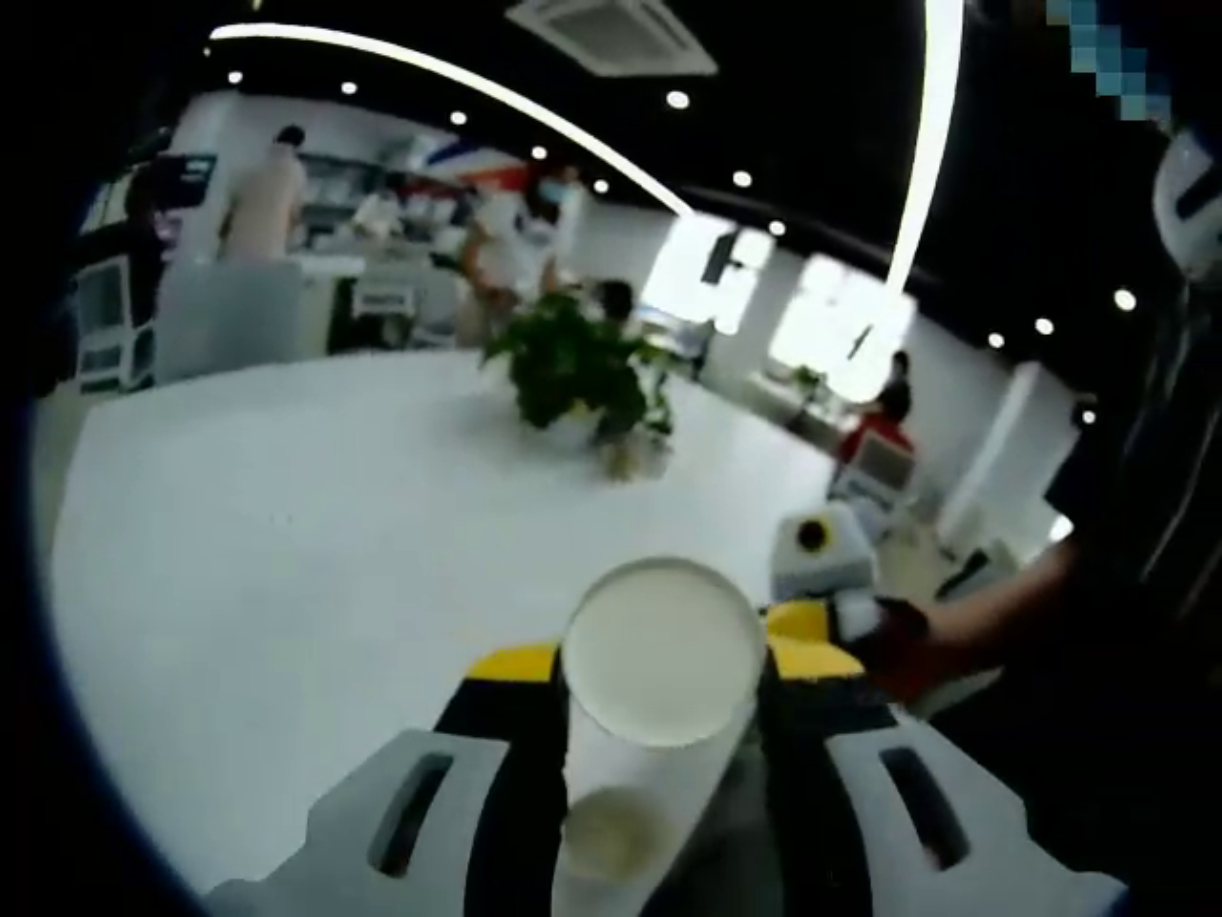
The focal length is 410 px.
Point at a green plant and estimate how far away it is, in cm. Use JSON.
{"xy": [569, 362], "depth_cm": 68.0}
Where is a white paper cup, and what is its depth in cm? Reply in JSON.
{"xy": [663, 648], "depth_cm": 9.3}
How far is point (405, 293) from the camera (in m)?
2.25
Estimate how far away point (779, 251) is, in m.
4.63
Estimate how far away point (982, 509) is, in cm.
331.5
